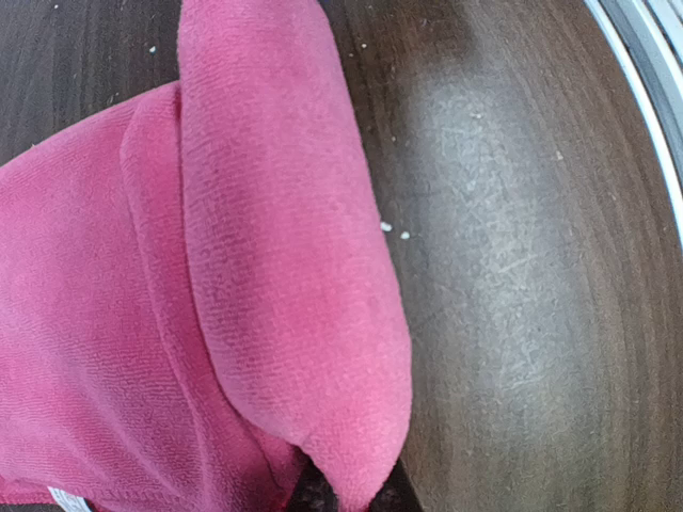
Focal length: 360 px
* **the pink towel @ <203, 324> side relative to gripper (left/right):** left
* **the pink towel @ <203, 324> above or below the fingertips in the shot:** above
